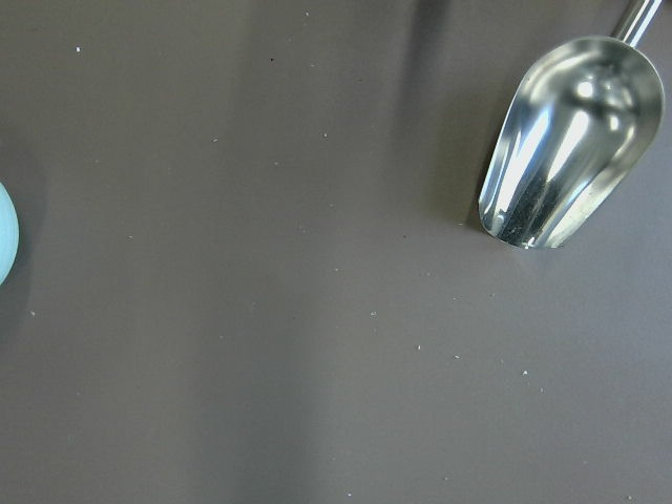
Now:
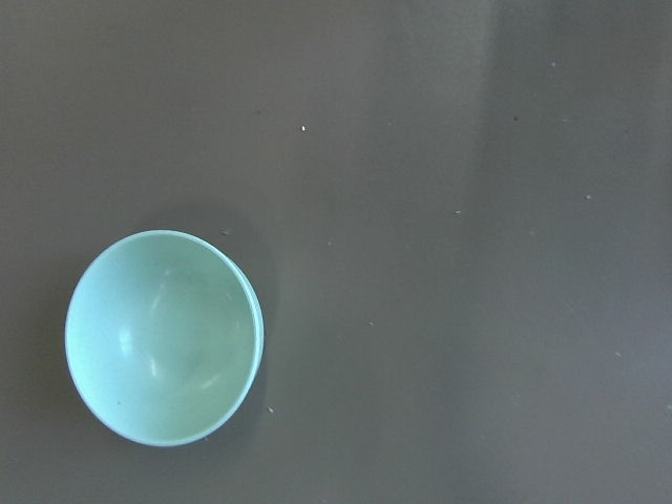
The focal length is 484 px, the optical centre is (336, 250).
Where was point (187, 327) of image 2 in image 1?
out of view
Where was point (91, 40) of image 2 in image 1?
out of view
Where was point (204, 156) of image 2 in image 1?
out of view
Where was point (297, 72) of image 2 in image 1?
out of view
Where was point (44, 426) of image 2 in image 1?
out of view
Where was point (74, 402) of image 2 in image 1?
out of view
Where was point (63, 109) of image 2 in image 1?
out of view
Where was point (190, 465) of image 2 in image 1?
out of view
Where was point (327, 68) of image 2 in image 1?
out of view
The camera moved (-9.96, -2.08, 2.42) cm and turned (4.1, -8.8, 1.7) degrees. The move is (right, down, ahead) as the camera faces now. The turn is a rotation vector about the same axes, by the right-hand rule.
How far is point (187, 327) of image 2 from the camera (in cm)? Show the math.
Same point in image 1: out of view, so can't triangulate
Estimated depth ≈ 34.9 cm
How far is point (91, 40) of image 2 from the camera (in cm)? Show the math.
Same point in image 1: out of view, so can't triangulate
Estimated depth ≈ 40.7 cm
